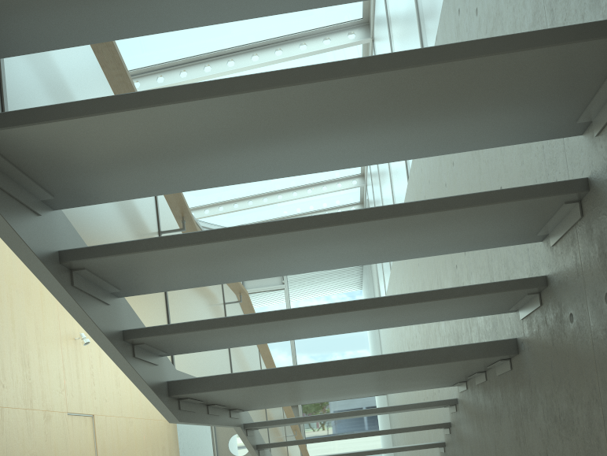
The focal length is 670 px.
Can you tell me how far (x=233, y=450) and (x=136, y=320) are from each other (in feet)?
40.7

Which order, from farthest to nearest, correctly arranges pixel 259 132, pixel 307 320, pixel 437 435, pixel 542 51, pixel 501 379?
pixel 437 435 → pixel 501 379 → pixel 307 320 → pixel 259 132 → pixel 542 51

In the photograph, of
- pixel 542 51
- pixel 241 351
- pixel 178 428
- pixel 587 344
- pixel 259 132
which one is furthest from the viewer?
pixel 178 428

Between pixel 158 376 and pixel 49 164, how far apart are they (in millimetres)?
1241

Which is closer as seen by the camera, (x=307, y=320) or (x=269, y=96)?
(x=269, y=96)

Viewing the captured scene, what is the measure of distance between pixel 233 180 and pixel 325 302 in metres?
13.1

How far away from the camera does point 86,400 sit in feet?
31.9

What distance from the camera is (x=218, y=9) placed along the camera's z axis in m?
1.55

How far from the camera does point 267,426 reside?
4563mm

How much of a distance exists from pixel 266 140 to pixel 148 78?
7619 mm

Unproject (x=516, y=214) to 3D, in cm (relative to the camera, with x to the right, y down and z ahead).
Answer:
(63, -3, 205)

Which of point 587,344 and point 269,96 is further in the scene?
point 587,344

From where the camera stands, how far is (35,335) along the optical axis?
28.2 ft

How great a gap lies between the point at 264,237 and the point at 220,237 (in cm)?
13

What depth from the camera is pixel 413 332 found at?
7016 mm

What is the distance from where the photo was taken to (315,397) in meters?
3.92

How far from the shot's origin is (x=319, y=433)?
14.0 meters

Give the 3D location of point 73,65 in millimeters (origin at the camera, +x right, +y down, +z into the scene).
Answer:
(-792, -535, 2524)

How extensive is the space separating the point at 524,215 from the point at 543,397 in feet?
2.62

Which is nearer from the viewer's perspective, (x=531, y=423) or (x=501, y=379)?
(x=531, y=423)

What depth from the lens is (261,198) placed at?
13902 millimetres

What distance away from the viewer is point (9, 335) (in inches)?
313

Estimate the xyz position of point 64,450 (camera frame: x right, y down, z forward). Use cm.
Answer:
(-326, 294, 865)
